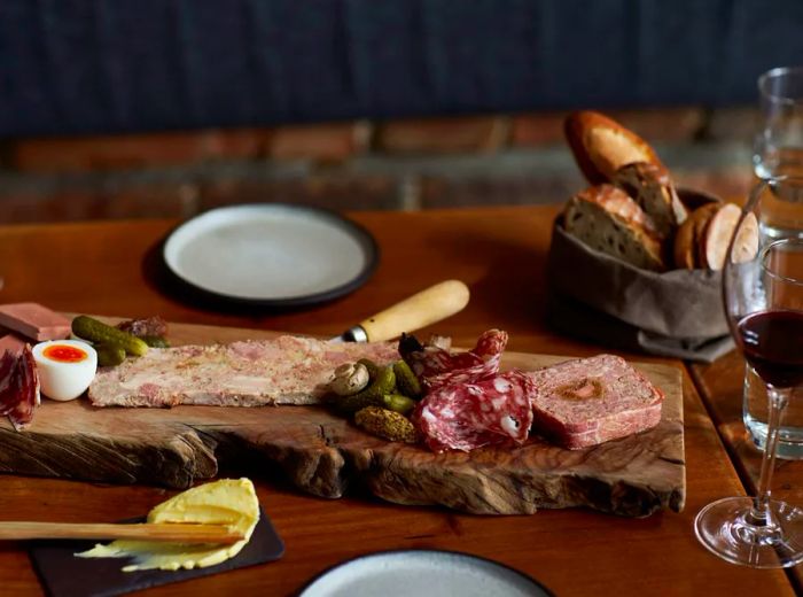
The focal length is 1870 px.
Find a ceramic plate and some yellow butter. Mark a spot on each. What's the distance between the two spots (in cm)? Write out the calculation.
Ceramic plate: at (271, 254), depth ≈ 151.8 cm
Yellow butter: at (190, 509), depth ≈ 114.4 cm
Difference in the image plane ≈ 16.6 cm
Depth difference = 151.8 - 114.4 = 37.4 cm
Total distance = sqrt(difference in the image plane^2 + depth difference^2) = sqrt(16.6^2 + 37.4^2) = 40.9 cm
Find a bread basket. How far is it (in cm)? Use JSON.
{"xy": [634, 301], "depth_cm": 134.6}
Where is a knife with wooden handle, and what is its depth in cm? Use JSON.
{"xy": [410, 313], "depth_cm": 136.0}
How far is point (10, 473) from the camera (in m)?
1.213
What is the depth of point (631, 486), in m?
1.169
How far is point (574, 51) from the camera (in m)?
2.009
